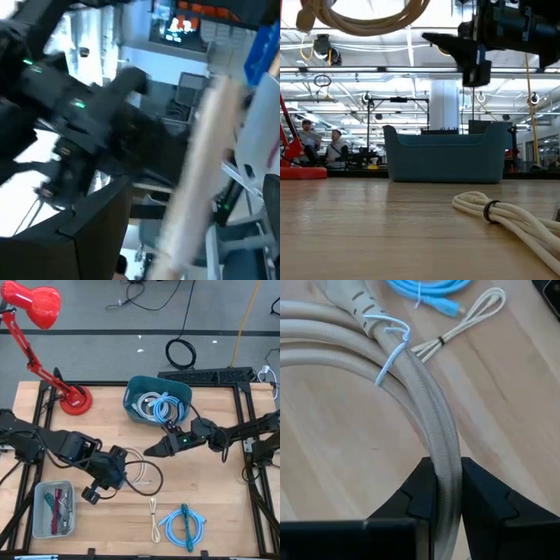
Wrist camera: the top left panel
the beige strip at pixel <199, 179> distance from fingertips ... 1.0 inches
